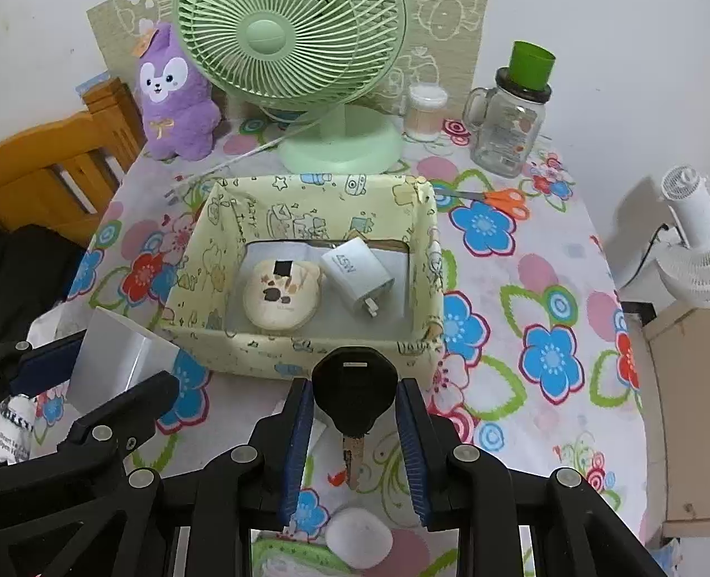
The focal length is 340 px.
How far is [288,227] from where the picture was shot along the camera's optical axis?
326mm

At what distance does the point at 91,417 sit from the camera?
8.0 cm

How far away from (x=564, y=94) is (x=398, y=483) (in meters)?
0.61

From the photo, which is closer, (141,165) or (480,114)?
(480,114)

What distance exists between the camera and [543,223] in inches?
15.25

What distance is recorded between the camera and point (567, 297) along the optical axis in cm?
33.3

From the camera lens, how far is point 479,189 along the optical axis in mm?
414

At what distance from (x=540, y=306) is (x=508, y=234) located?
0.10m

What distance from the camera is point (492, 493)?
6.1cm

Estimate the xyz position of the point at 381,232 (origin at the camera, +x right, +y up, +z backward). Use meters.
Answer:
(0.026, 0.055, -0.331)

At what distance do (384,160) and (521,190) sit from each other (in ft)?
0.63

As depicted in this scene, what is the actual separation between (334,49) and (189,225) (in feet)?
0.90

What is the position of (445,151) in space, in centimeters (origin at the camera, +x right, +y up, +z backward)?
(13.0, 19.8, -45.3)

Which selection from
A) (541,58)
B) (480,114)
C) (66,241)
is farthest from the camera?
(66,241)

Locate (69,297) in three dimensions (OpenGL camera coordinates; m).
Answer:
(-0.384, -0.007, -0.342)

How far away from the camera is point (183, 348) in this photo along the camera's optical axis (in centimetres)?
24.0

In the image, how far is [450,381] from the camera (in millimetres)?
293

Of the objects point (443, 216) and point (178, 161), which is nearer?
point (443, 216)

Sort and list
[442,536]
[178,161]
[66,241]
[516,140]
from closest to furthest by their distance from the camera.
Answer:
[442,536] → [516,140] → [178,161] → [66,241]

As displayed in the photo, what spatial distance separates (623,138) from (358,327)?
2.080ft

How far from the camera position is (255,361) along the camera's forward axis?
240 millimetres

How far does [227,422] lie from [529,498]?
273mm

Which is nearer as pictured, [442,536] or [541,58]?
[442,536]
